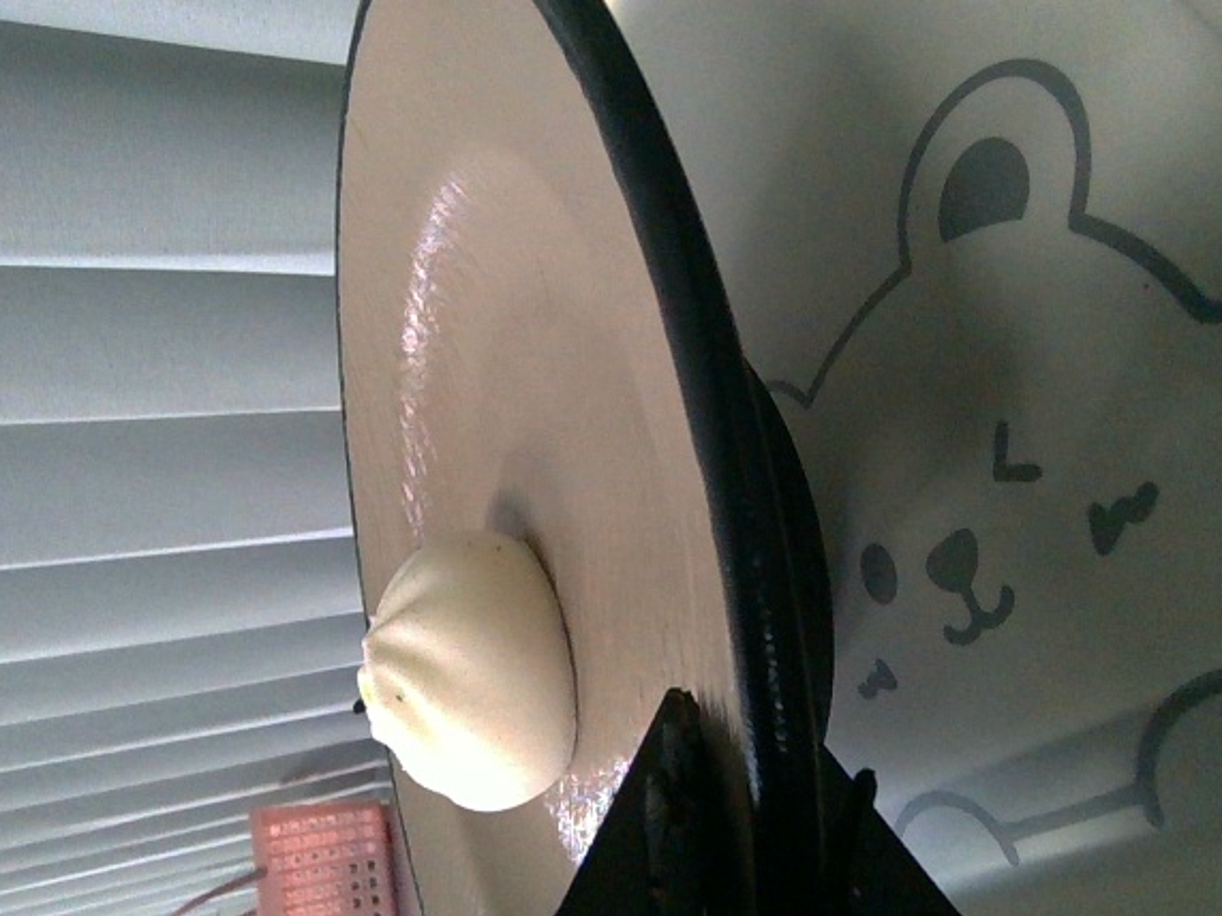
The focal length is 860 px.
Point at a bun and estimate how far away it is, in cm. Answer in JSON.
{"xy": [471, 673], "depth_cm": 15.6}
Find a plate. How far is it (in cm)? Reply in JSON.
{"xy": [480, 386], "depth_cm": 18.6}
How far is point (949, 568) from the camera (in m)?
0.130
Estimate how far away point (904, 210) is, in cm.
13.1
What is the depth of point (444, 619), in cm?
15.8
